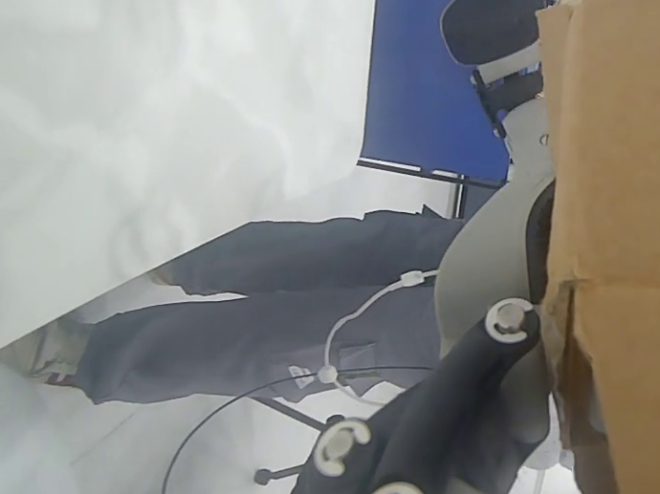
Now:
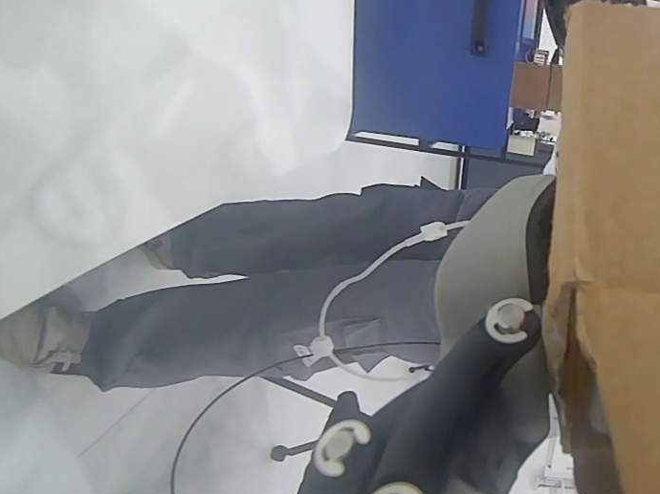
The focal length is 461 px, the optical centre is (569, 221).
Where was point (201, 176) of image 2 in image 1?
[221, 199]
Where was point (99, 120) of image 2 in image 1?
[137, 147]
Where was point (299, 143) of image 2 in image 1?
[311, 170]
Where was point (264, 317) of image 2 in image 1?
[261, 336]
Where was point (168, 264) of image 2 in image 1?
[169, 280]
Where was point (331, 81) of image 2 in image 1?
[344, 112]
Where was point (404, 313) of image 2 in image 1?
[399, 337]
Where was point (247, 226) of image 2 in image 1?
[249, 246]
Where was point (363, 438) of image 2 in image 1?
on the gripper
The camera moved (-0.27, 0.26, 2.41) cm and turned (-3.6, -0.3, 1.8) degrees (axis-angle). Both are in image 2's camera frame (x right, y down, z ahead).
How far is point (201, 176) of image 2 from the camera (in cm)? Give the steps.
In image 1: (221, 199)
Lens distortion: too large to triangulate
Estimated depth ≈ 31.4 cm
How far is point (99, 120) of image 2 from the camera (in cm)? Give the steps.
In image 1: (137, 147)
Lens distortion: too large to triangulate
Estimated depth ≈ 22.7 cm
